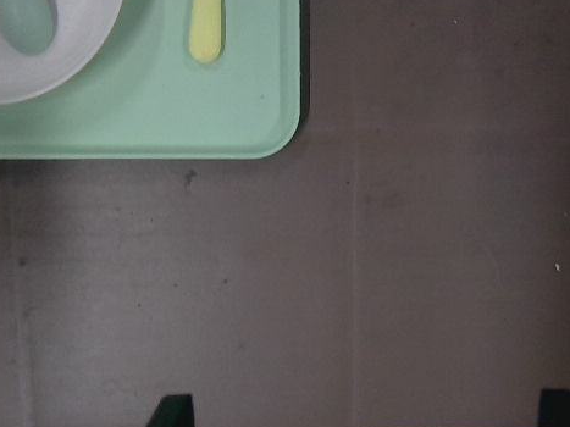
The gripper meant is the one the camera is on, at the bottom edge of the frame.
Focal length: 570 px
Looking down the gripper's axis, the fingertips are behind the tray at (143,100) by 10.1 inches.
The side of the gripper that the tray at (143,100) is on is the left.
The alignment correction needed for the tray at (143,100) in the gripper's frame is 5.6 inches to the left and 4.1 inches up.
